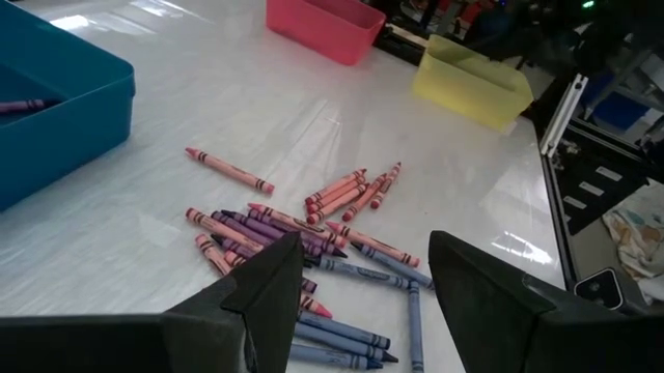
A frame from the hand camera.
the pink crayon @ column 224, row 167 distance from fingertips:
24.1 cm
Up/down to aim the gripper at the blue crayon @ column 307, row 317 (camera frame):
Down
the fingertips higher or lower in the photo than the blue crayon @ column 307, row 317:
Higher
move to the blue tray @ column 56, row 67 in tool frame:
Left by 26.9 cm, up by 5.7 cm, forward by 23.1 cm
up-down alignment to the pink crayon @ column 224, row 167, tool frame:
Down by 3.2 cm
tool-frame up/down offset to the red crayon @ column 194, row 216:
Down by 5.7 cm
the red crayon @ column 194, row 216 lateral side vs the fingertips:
Left
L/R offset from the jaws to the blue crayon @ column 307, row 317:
Left by 2.9 cm
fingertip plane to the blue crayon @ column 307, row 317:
9.4 cm
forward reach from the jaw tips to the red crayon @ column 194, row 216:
15.2 cm
